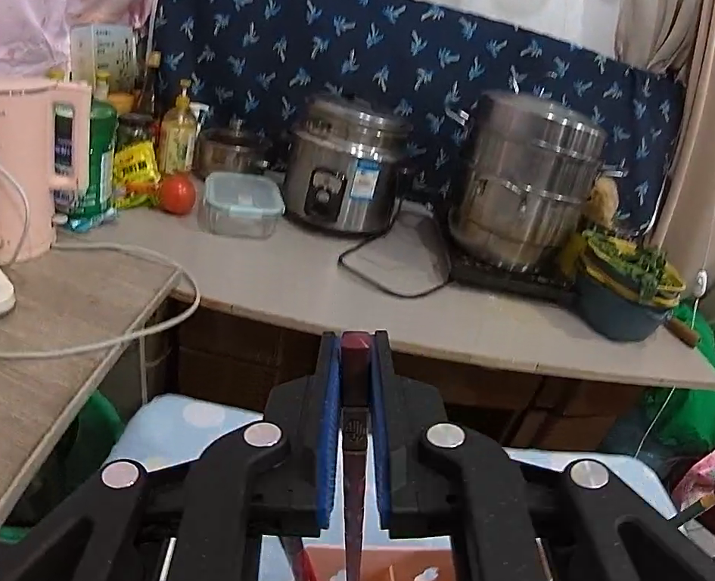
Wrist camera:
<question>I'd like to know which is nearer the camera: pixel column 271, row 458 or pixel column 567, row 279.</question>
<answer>Pixel column 271, row 458</answer>
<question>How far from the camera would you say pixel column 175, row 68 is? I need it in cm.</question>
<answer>105.1 cm</answer>
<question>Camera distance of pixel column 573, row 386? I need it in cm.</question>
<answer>86.8 cm</answer>
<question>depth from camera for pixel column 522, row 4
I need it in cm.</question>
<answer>101.8 cm</answer>
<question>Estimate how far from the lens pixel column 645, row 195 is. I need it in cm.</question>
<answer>102.6 cm</answer>
